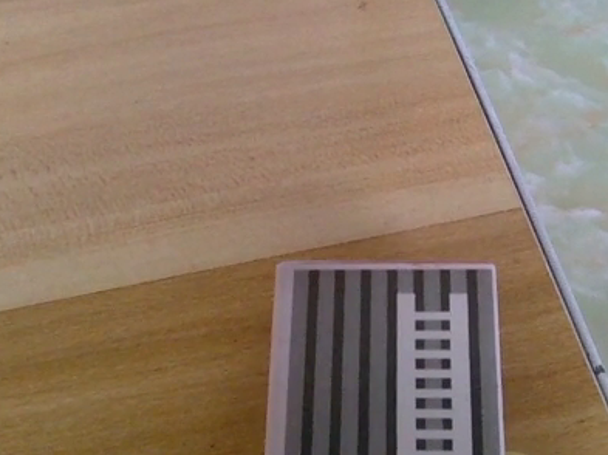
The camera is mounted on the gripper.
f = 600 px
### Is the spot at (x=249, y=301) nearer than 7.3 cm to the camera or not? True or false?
False.

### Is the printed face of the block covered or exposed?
exposed, facing the camera

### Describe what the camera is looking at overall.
A block with a printed picture of a pale ladder on grey and dark vertical stripes sits on a wood-grain surface, partly cut off by the bottom of the frame. The wood has a lighter section and a darker section meeting at a seam. Past a thin edge on the right is a pale green and white mottled surface.

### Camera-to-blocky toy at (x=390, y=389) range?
Around 6.6 cm.

